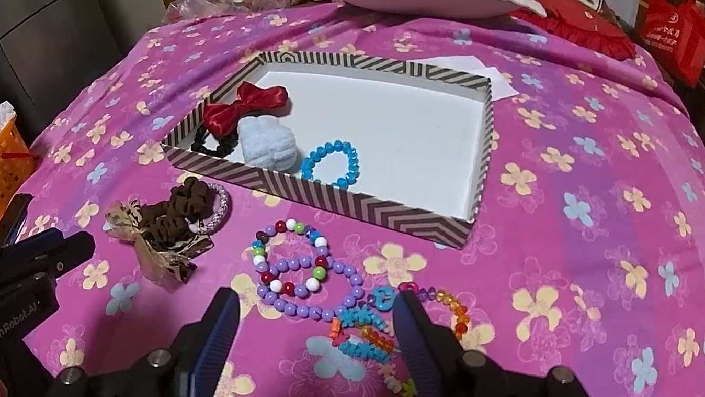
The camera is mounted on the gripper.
Q: Which way should the camera turn, right or left, for the red bow to still be visible after whatever is at the centre of the current view has left the frame?
(1) right
(2) left
A: (2)
Q: Of right or left, which half of the picture contains the red bow?
(1) left
(2) right
A: (1)
